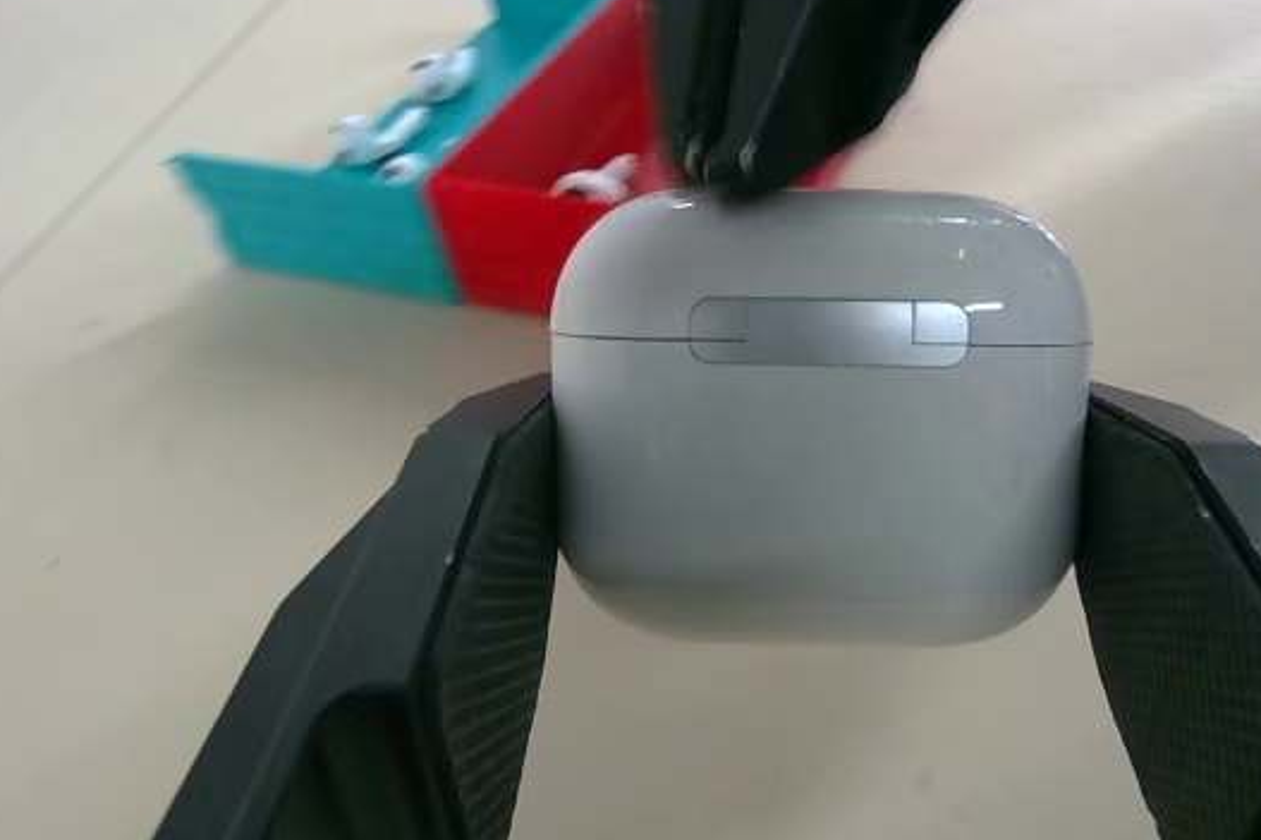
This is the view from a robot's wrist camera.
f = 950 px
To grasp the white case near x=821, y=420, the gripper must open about 5.0 cm.
